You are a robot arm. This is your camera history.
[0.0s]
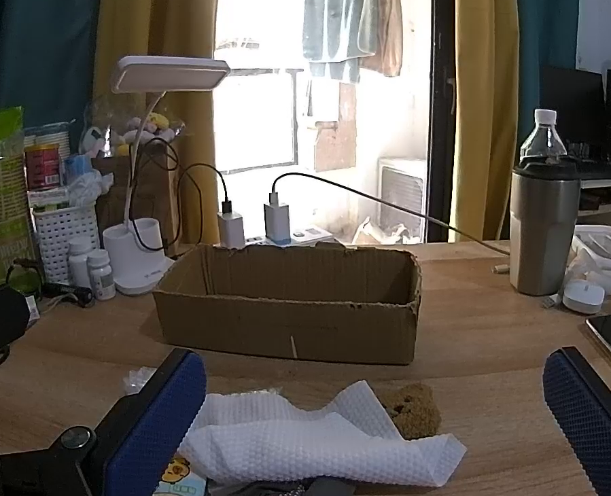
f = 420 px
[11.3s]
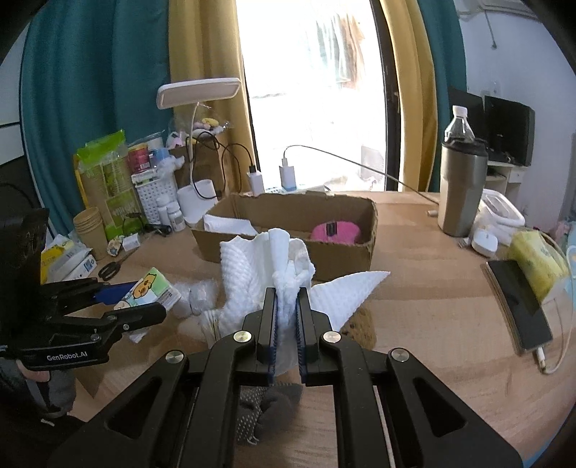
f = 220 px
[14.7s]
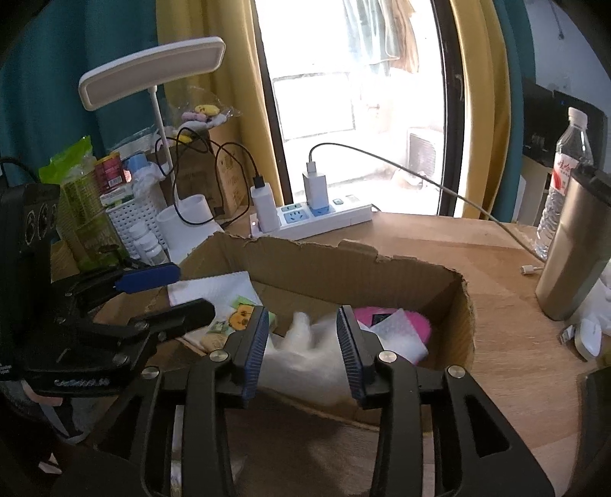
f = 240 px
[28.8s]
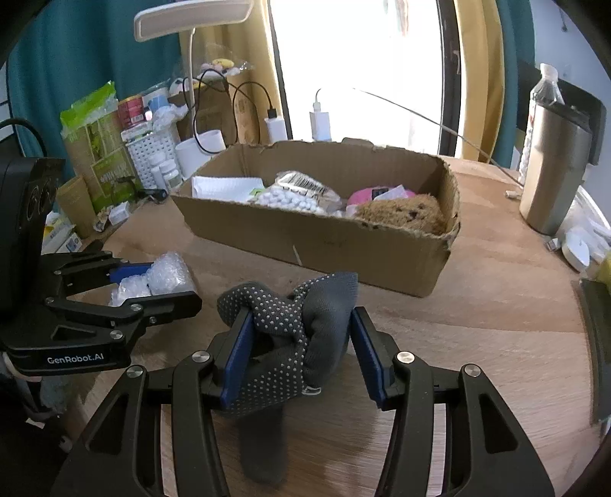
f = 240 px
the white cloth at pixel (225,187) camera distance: 257 mm.
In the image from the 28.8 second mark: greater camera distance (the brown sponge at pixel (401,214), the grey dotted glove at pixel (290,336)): The brown sponge.
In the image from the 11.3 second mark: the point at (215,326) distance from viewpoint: 199 mm.
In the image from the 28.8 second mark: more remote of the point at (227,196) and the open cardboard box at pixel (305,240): The point at (227,196).
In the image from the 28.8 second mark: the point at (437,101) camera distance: 893 mm.
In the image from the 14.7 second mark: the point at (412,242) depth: 304 mm.
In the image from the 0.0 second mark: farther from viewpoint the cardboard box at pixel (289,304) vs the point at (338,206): The point at (338,206).
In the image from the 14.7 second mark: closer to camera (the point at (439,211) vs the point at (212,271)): The point at (212,271).
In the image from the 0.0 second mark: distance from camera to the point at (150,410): 86 mm.
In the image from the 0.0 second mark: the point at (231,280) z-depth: 511 mm.
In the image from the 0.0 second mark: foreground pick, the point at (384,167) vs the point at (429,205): The point at (429,205).
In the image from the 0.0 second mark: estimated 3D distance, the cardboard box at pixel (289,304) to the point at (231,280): 170 mm.
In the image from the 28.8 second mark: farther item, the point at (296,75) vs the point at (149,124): The point at (296,75).
